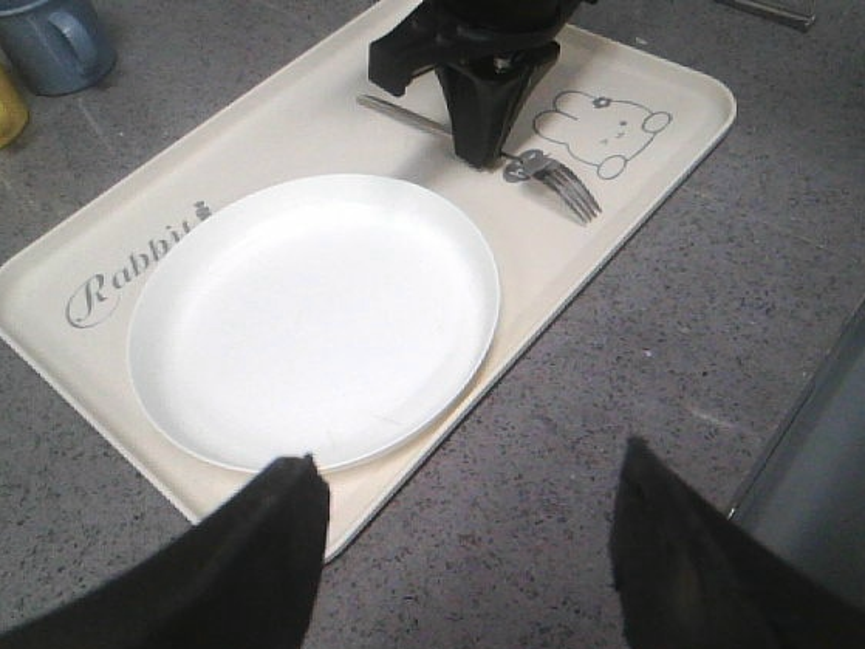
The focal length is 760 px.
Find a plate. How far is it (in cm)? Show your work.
Location: (319, 318)
Opposite edges: (132, 322), (495, 322)
Apparent size = 495 − 132 = 363 px
Actual size ≈ 18.1 cm
Depth = focal length × actual size / apparent size = 760 × 18.1 / 363 = 37.9 cm
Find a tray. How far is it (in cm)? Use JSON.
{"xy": [61, 301], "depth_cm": 41.7}
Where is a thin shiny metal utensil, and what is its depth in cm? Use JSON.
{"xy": [533, 163], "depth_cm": 44.4}
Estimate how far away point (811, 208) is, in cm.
40.7
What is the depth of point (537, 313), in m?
0.381
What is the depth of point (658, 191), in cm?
42.2
